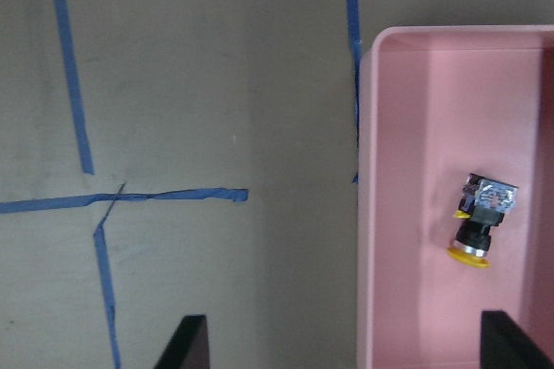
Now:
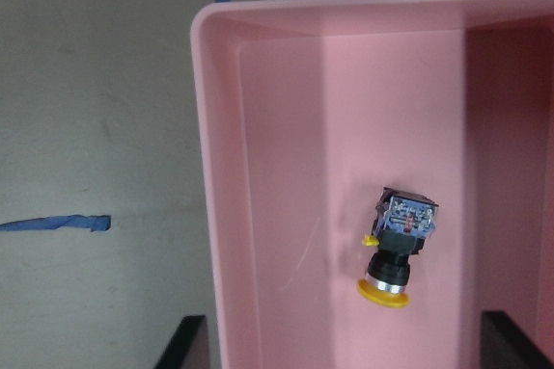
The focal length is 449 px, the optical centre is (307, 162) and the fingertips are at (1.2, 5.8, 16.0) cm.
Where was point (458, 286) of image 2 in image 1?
[524, 255]
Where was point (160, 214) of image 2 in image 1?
[288, 189]
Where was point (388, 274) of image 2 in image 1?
[475, 240]
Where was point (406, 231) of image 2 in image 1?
[492, 207]
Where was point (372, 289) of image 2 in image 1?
[460, 252]
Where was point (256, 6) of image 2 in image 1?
[413, 30]
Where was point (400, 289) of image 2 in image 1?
[483, 253]
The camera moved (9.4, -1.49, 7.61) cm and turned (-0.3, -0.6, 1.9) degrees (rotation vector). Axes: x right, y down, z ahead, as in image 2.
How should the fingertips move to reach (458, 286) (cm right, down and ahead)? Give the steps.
In image 1: (524, 255)
Lens distortion: small
With the camera's turn undone = (524, 255) rotated by (0.3, 0.6, -1.9) degrees = (533, 246)
Disparity in x = 533 - 458 = 75 px
Pixels from centre = 533 - 307 = 226 px
Depth = (focal length * move right - pixels from centre * move ahead) / disparity = (449 * 9.4 - 226 * 7.61) / 75 = (4220.6 - 1719.86) / 75 = 2500.74 / 75 = 33.3 cm
Right of the camera = (x - centre x) * depth / focal length = (458 - 307) * 33.3 / 449 = 11.2 cm
Down from the camera = (y - centre y) * depth / focal length = (286 - 162) * 33.3 / 449 = 9.2 cm
From the fingertips = (right, down, depth) - fingertips = (11.2, 9.2, 33.3) - (1.2, 5.8, 16.0) = (10.0, 3.4, 17.3) cm
Would the fingertips close on that exact spot? no
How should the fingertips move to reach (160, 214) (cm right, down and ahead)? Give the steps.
In image 1: (288, 189)
Lens distortion: small
With the camera's turn undone = (288, 189) rotated by (0.3, 0.6, -1.9) degrees = (294, 187)
Disparity in x = 294 - 160 = 134 px
Pixels from centre = 294 - 307 = -13 px
Depth = (focal length * move right - pixels from centre * move ahead) / disparity = (449 * 9.4 - (-13) * 7.61) / 134 = (4220.6 - (-98.93)) / 134 = 4319.53 / 134 = 32.2 cm
Right of the camera = (x - centre x) * depth / focal length = (160 - 307) * 32.2 / 449 = -10.5 cm
Down from the camera = (y - centre y) * depth / focal length = (214 - 162) * 32.2 / 449 = 3.7 cm
From the fingertips = (right, down, depth) - fingertips = (-10.5, 3.7, 32.2) - (1.2, 5.8, 16.0) = (-11.7, -2.1, 16.2) cm
Would the fingertips close on that exact spot? no
